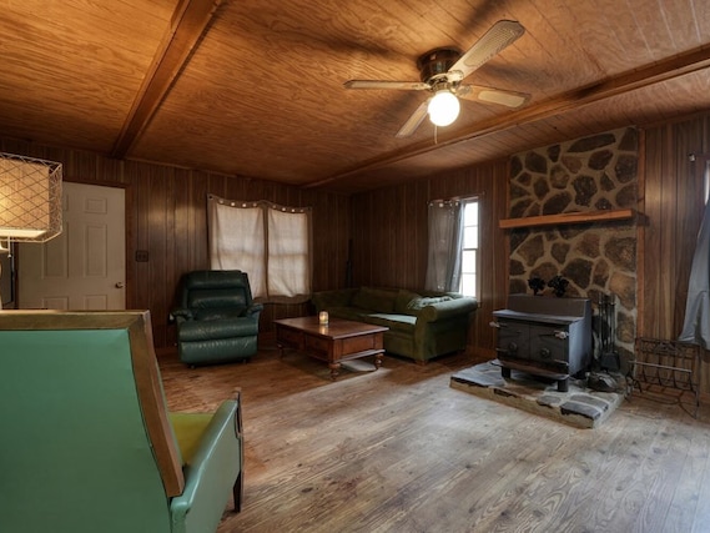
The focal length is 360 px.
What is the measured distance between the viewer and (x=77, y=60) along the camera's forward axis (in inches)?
92.1

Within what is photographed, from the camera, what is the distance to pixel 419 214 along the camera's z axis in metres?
5.34

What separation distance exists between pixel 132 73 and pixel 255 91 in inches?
31.7

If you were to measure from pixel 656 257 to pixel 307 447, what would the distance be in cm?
334

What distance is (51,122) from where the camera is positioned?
333 cm

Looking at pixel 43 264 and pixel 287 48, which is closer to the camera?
pixel 287 48

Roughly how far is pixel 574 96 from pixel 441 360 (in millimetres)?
2925

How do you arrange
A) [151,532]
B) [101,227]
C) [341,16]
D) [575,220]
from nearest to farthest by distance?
[151,532]
[341,16]
[575,220]
[101,227]

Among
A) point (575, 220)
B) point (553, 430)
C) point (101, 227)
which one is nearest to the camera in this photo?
point (553, 430)

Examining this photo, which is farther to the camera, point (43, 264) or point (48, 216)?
point (43, 264)

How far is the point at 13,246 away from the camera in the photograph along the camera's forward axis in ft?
12.5

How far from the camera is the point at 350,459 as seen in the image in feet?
7.16

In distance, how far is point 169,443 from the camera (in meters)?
0.91

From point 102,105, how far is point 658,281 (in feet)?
16.3

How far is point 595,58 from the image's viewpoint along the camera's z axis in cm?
228

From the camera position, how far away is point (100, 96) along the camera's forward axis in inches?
112

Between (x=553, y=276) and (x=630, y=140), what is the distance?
1425 mm

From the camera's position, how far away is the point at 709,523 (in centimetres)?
165

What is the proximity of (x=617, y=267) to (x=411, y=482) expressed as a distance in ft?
9.31

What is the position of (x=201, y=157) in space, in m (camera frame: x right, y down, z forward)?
(-1.83, -1.30, 4.37)

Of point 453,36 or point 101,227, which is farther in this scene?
point 101,227

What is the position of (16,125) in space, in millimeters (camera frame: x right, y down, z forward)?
(-3119, -1302, 3384)

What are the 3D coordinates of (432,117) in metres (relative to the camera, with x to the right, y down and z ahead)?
(0.47, -0.91, 2.22)
